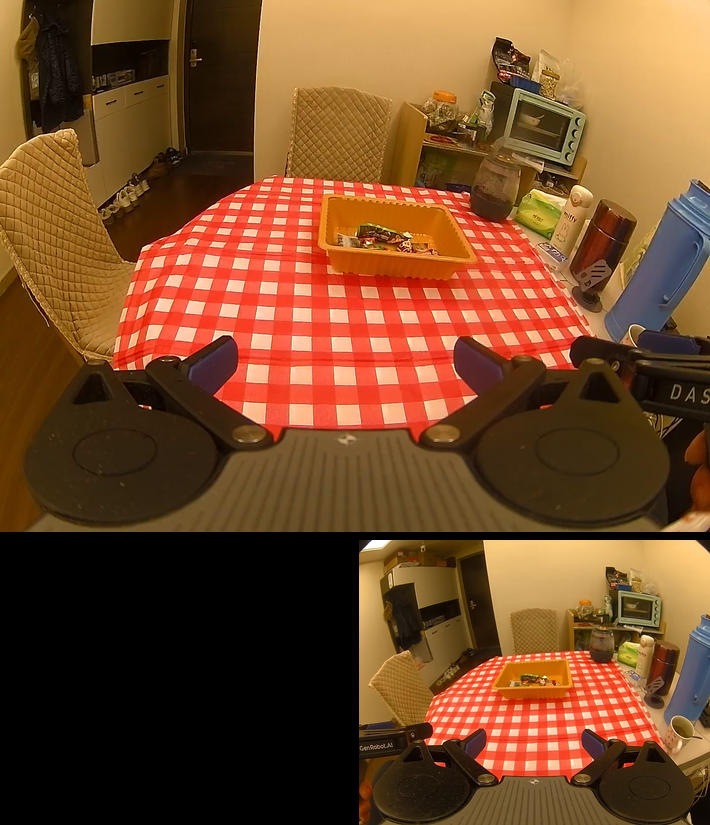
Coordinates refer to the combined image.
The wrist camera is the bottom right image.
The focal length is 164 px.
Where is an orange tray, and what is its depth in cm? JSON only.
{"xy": [567, 671], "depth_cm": 60.9}
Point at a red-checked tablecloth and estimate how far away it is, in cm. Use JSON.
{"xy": [545, 715], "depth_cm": 52.6}
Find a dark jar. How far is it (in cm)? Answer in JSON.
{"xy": [601, 645], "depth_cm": 72.8}
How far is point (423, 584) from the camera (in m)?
1.73
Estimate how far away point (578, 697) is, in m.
0.58
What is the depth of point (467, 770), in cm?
6.0
